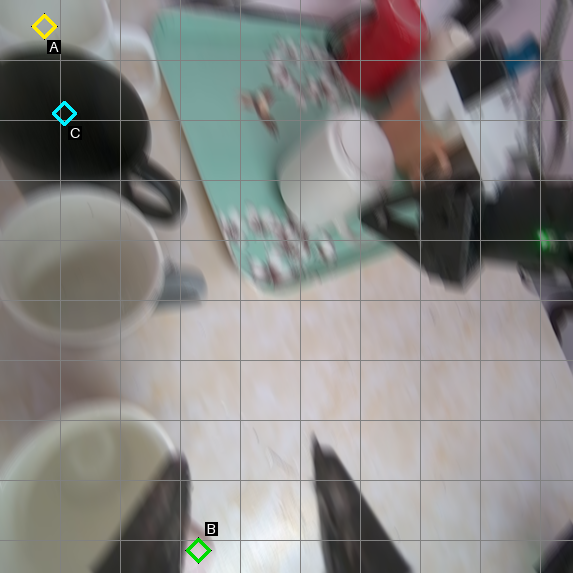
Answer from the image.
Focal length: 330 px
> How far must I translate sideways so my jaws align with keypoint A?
It's 5.8 inches left.
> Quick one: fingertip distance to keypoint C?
Estimated at 9.6 inches.
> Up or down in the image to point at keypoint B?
The gripper should go down.
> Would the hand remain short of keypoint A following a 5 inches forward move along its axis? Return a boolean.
true
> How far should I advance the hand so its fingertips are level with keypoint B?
It's 1.5 inches.
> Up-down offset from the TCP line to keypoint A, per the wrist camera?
Offset is 5.4 inches up.
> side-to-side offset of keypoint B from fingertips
1.0 inches left.
